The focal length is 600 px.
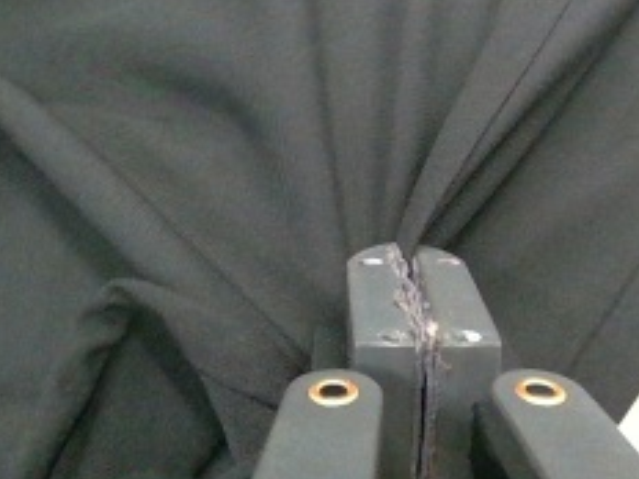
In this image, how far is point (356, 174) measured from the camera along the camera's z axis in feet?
0.43

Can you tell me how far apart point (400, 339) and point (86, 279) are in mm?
98

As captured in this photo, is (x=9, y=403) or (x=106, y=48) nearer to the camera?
(x=9, y=403)

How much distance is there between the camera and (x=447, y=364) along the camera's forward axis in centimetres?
7.3

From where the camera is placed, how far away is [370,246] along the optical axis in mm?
114

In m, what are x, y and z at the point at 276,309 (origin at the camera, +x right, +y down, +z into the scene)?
(-0.008, 0.013, 0.113)

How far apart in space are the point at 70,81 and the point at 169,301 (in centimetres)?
9.2

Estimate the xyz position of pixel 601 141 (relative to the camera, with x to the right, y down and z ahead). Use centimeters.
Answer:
(5.7, -2.0, 11.7)

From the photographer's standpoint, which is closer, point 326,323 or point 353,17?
point 326,323

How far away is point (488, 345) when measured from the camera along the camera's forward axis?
0.07m

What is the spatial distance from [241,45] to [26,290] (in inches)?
3.33

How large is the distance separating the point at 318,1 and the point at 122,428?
12.2 centimetres

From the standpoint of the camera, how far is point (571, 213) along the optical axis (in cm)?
11.0

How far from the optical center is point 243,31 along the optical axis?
0.17m

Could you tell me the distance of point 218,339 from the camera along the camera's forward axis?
0.11 m

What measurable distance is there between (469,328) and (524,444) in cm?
1.8

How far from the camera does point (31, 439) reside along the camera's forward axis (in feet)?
0.37

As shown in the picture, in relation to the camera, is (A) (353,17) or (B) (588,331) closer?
(B) (588,331)

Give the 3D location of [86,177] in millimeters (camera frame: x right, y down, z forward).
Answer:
(-57, -15, 150)

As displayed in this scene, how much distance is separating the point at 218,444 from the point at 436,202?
60 mm

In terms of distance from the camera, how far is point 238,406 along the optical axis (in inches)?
4.04
